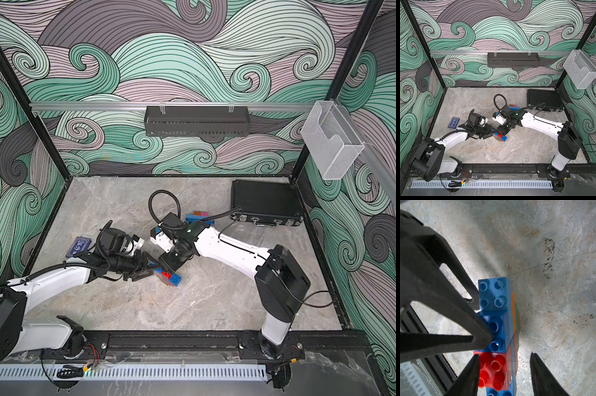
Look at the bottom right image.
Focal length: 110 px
lateral and vertical gripper move to the red brick at <494, 371> (millimeters; use signs: + is right and down) = -7, 10
